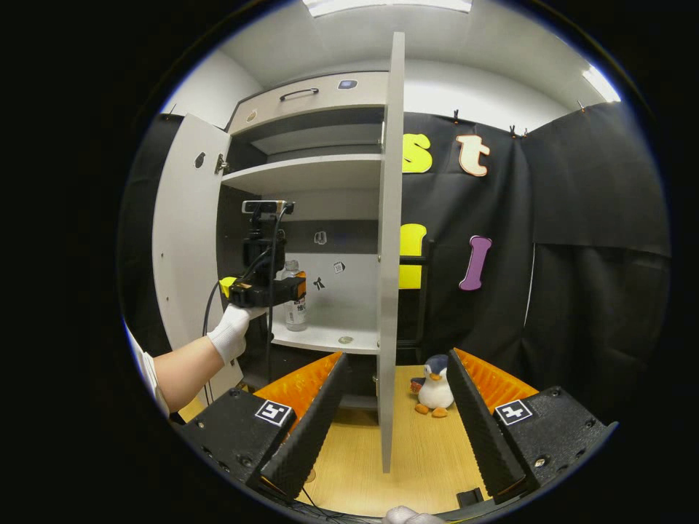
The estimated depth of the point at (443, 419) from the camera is 0.484m.
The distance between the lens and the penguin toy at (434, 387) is 0.533m.
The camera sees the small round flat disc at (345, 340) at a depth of 0.474m.
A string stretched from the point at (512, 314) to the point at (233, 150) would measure 1.411m.
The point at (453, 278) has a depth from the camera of 0.924m.
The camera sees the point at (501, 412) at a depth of 0.055m.
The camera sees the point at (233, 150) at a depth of 0.524m.
